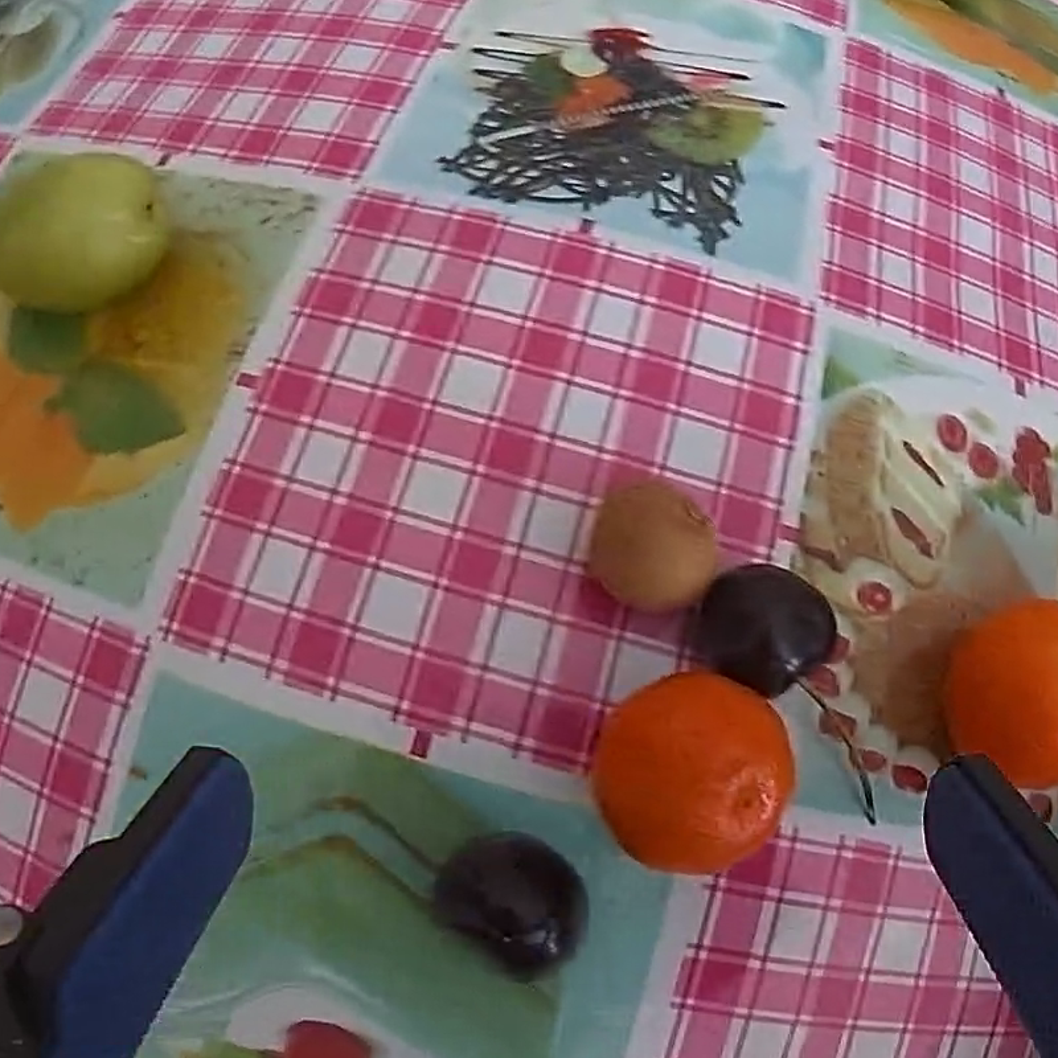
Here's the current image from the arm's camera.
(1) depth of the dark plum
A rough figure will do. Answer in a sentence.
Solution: From where the picture was taken, the dark plum is about 0.12 meters away.
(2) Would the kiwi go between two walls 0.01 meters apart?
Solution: Nope.
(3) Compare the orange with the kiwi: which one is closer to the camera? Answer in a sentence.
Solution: Out of the orange and the kiwi, closest to the camera is the orange.
